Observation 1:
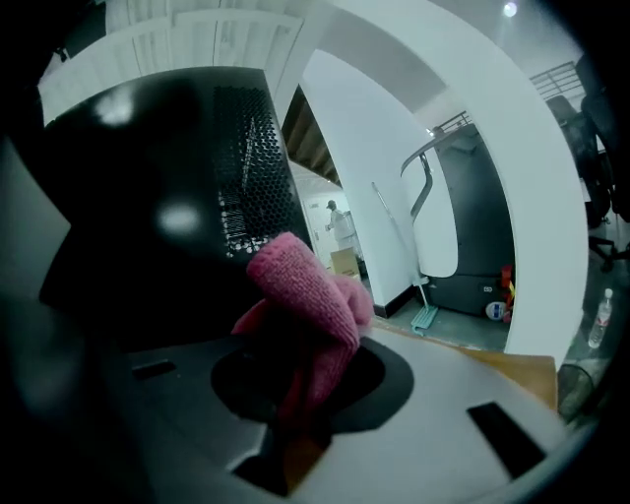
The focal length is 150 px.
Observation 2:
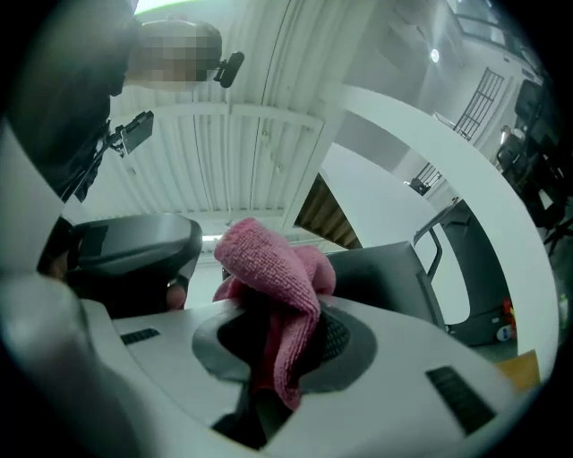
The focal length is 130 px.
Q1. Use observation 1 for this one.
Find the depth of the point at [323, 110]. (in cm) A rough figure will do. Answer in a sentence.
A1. Relative to the camera, the point at [323, 110] sits at a depth of 106 cm.

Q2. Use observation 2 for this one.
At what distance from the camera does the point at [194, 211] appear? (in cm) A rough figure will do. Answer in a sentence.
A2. The distance from the camera to the point at [194, 211] comes out to 234 cm.

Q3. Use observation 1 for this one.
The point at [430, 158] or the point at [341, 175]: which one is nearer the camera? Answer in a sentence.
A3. Of the two, the point at [430, 158] and the point at [341, 175], the one nearest the camera is the point at [430, 158].

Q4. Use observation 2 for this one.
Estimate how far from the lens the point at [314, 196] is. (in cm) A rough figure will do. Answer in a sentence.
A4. The point at [314, 196] is at a depth of 247 cm.

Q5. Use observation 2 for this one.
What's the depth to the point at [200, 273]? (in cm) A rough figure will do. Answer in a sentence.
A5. The point at [200, 273] has a depth from the camera of 313 cm.

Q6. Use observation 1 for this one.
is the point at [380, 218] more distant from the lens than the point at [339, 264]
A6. Nope.

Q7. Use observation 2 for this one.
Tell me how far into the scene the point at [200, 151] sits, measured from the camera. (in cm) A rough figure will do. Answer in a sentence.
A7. The distance between the lens and the point at [200, 151] is 152 cm.

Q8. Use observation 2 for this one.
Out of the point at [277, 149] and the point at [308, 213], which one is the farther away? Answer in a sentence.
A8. Ranking the point at [277, 149] and the point at [308, 213] by depth, the farther comes out as the point at [308, 213].

